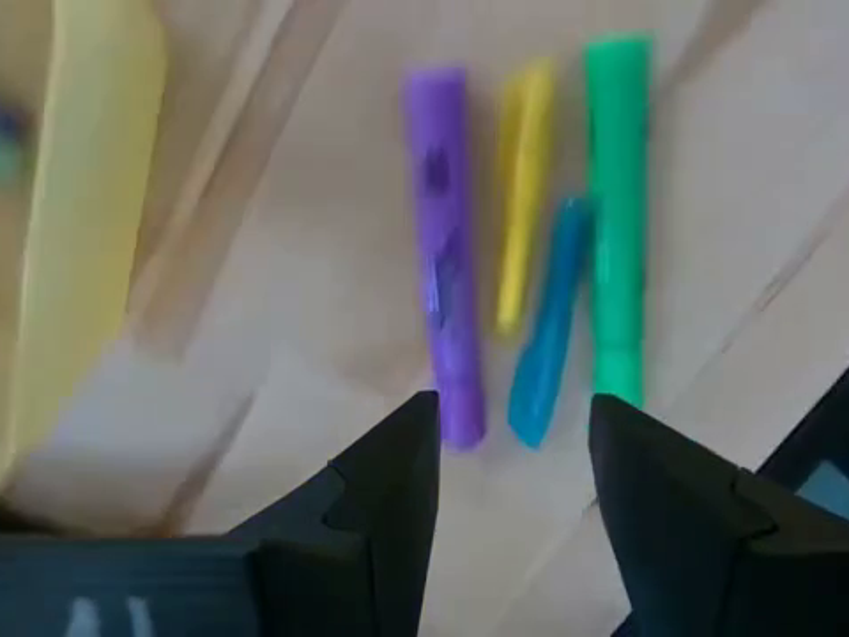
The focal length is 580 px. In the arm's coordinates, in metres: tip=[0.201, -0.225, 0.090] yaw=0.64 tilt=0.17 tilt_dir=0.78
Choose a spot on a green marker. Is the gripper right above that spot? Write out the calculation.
Green marker: at (619, 53)
Going straight down, the gripper lands at: (463, 305)
Offset right in the image ≈ 0.043 m
Offset up in the image ≈ 0.074 m
Image right, in the arm's axes = (cos(yaw), sin(yaw)) = (cos(0.64), sin(0.64)) = (0.802, 0.597)
Image up, in the arm's axes = (-sin(yaw), cos(yaw)) = (-0.597, 0.802)
Move = offset right * image right + offset up * image up = 0.043 * (0.802, 0.597) + 0.074 * (-0.597, 0.802) = (-0.010, 0.085) m
Target = tip + move = (0.201, -0.225) + (-0.010, 0.085) = (0.191, -0.140) m
Length of the move = sqrt((-0.010)^2 + 0.085^2) = 0.086 m
Lined up (within 0.02 m)? 0.086 >= 0.02, so no
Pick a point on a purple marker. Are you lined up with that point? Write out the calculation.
Purple marker: at (435, 85)
Going straight down, the gripper lands at: (463, 305)
Offset right in the image ≈ -0.007 m
Offset up in the image ≈ 0.065 m
Image right, in the arm's axes = (cos(yaw), sin(yaw)) = (cos(0.64), sin(0.64)) = (0.802, 0.597)
Image up, in the arm's axes = (-sin(yaw), cos(yaw)) = (-0.597, 0.802)
Move = offset right * image right + offset up * image up = -0.007 * (0.802, 0.597) + 0.065 * (-0.597, 0.802) = (-0.044, 0.048) m
Target = tip + move = (0.201, -0.225) + (-0.044, 0.048) = (0.157, -0.177) m
Length of the move = sqrt((-0.044)^2 + 0.048^2) = 0.065 m
Lined up (within 0.02 m)? 0.065 >= 0.02, so no
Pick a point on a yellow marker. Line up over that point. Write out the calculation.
Yellow marker: at (529, 91)
Going straight down, the gripper lands at: (463, 305)
Offset right in the image ≈ 0.021 m
Offset up in the image ≈ 0.064 m
Image right, in the arm's axes = (cos(yaw), sin(yaw)) = (cos(0.64), sin(0.64)) = (0.802, 0.597)
Image up, in the arm's axes = (-sin(yaw), cos(yaw)) = (-0.597, 0.802)
Move = offset right * image right + offset up * image up = 0.021 * (0.802, 0.597) + 0.064 * (-0.597, 0.802) = (-0.021, 0.064) m
Target = tip + move = (0.201, -0.225) + (-0.021, 0.064) = (0.180, -0.161) m
Length of the move = sqrt((-0.021)^2 + 0.064^2) = 0.067 m
Lined up to begin with (within 0.02 m)? 0.067 >= 0.02, so no
